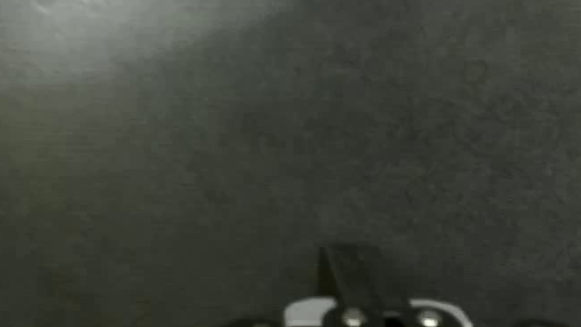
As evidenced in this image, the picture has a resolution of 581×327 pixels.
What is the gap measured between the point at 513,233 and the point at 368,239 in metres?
0.04

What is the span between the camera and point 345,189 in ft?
0.59

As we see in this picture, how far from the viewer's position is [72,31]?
0.19 meters

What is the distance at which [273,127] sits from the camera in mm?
183

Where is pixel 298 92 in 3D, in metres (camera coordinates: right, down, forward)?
(0.002, -0.019, 0.182)

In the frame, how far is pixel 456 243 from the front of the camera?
0.588 ft

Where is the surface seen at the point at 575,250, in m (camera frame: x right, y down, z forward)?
(0.074, 0.023, 0.177)

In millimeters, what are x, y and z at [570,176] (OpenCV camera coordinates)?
(72, 4, 177)

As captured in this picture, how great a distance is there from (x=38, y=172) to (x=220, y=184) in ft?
0.18

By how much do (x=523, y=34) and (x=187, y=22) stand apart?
0.09 metres

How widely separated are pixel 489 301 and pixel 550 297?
16 millimetres

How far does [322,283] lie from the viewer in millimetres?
163

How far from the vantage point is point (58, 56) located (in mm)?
187

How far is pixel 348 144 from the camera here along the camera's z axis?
18.1cm

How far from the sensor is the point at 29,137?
18.8 centimetres

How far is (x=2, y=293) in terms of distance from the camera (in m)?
0.19

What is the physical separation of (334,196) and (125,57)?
0.233 ft
